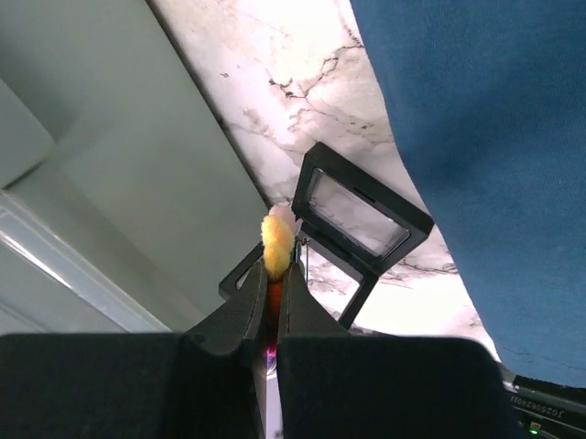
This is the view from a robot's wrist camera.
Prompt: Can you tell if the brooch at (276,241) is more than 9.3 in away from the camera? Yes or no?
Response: No.

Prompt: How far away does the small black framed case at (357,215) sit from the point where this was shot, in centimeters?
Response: 20.6

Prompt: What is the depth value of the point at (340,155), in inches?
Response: 6.9

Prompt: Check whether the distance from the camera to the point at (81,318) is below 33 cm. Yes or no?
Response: Yes.

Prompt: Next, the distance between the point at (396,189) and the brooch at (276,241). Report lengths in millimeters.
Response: 72

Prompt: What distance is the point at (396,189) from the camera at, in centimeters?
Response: 16.9

